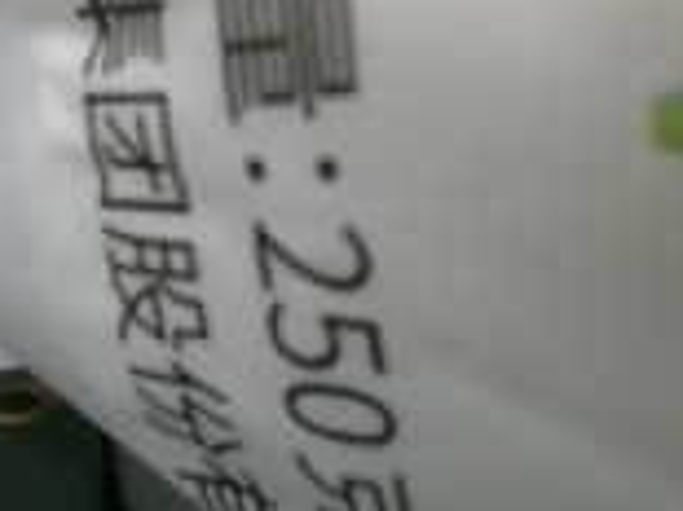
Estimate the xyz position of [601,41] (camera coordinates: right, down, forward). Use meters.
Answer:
(0.013, -0.011, 0.049)

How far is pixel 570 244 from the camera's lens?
0.054 m

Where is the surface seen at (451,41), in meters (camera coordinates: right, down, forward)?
(0.006, -0.012, 0.052)

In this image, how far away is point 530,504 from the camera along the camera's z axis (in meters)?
0.063

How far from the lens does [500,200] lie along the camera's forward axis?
55 mm

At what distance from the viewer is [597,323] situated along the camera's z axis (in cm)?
5.6

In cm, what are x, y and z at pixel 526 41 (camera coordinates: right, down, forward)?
(1.0, -1.1, 5.1)

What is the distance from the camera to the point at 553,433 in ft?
0.197

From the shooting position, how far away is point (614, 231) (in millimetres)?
53

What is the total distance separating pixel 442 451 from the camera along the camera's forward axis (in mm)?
63

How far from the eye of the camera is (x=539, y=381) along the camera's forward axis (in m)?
0.059

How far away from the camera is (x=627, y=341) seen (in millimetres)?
56
